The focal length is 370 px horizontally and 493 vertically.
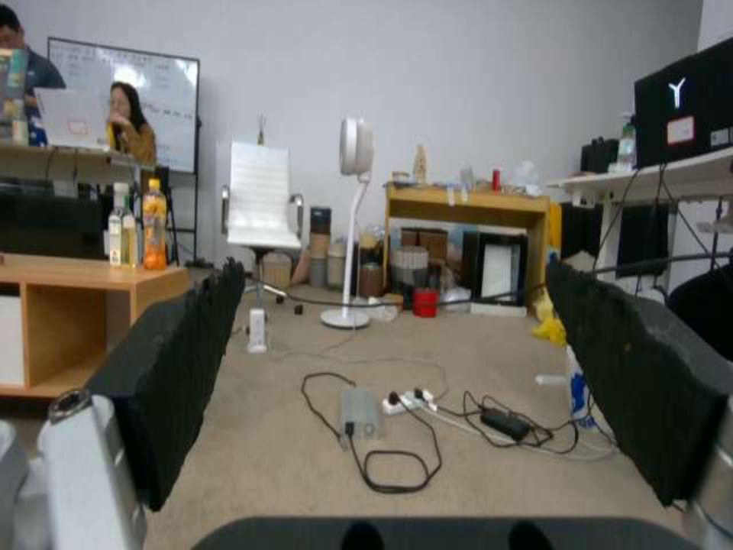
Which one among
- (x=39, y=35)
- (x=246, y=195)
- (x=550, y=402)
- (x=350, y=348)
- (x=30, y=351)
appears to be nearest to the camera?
(x=30, y=351)

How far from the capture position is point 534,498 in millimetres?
1025

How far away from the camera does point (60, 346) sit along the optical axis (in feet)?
3.56

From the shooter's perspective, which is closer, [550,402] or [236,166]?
[550,402]

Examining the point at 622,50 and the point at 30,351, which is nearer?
the point at 30,351

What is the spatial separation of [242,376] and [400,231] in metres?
2.36

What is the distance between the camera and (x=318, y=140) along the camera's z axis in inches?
161.73

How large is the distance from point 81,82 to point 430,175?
12.075 ft

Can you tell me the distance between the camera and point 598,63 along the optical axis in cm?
420.9

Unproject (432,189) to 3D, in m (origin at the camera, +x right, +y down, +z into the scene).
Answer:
(0.546, -0.532, 3.180)

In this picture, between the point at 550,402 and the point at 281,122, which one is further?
the point at 281,122

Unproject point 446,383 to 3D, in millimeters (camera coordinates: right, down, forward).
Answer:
(359, 385, 1717)

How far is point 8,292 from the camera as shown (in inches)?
39.84

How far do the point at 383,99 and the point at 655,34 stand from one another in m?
3.14

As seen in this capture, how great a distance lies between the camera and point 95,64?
12.293ft

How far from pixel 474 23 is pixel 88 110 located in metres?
3.67

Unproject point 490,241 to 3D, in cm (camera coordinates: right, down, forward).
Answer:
(104.3, -20.0, 318.1)

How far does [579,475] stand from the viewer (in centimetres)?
113.7

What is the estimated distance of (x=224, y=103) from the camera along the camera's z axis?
4.03 metres

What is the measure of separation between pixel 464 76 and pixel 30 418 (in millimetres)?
4163

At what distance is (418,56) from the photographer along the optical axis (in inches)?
161.43

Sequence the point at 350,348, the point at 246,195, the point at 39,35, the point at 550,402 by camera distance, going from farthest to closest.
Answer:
the point at 39,35 → the point at 246,195 → the point at 350,348 → the point at 550,402

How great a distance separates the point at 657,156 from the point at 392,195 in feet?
6.73
